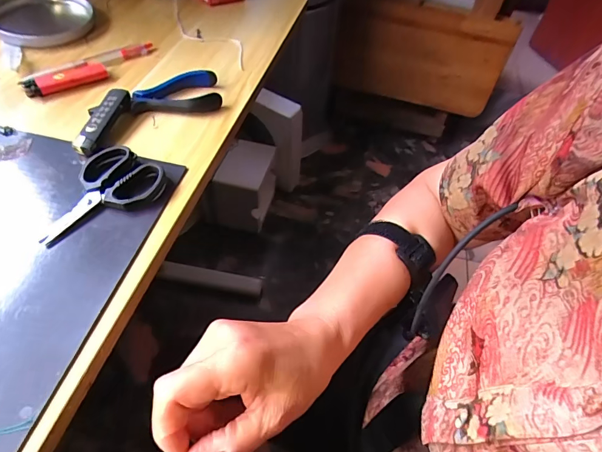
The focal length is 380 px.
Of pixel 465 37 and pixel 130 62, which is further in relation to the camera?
pixel 465 37

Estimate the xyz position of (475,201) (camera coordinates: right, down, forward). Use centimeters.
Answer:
(14.3, -2.0, 31.4)

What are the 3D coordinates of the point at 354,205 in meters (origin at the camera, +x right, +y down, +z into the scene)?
(0.204, -0.080, 1.456)

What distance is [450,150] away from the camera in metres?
1.805

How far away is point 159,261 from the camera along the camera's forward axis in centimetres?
28.6

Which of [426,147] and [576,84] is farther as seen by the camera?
[426,147]

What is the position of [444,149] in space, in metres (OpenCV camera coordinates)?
(0.666, -0.356, 1.778)

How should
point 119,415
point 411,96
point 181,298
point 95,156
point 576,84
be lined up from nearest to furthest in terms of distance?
point 576,84 < point 95,156 < point 119,415 < point 181,298 < point 411,96

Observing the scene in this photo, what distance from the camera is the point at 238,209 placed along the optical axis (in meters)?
1.262

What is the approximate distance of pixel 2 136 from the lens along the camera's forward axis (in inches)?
13.17

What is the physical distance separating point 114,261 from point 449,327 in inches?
10.16

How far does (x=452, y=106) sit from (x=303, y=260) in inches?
37.69

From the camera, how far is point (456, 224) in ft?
1.194

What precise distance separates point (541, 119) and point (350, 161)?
1409 millimetres

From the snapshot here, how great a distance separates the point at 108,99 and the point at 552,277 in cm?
38.3

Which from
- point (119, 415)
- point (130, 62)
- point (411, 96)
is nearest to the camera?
point (130, 62)

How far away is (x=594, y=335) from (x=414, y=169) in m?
1.521

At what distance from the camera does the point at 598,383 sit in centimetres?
19.1

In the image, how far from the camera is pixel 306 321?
0.293 m

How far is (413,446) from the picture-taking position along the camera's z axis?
14.14 inches

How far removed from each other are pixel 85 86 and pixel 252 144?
0.948m

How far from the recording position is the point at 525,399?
0.209 m
